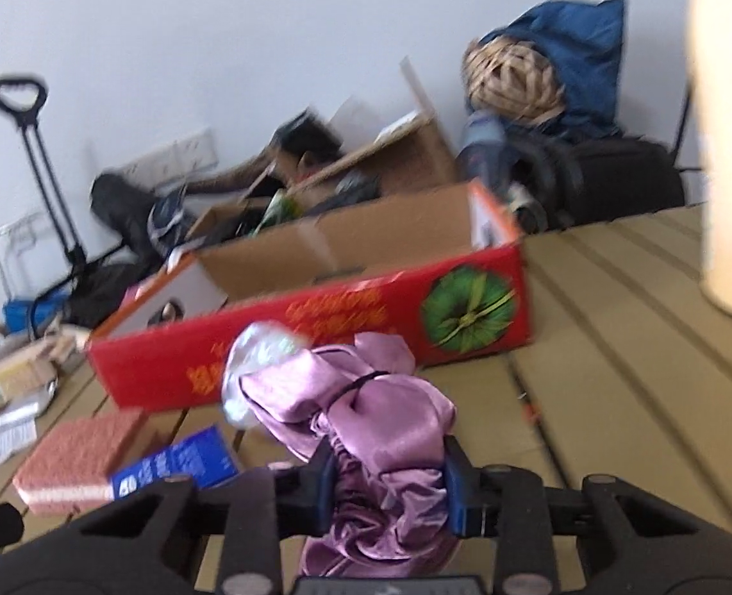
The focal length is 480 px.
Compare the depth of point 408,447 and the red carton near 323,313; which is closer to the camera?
point 408,447
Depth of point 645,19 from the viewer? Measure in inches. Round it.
around 34 inches
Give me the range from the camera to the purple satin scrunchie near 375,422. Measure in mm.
around 129 millimeters
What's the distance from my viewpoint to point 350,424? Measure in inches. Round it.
around 5 inches
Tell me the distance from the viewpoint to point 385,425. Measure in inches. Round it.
around 5 inches
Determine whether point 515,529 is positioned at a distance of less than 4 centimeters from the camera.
no
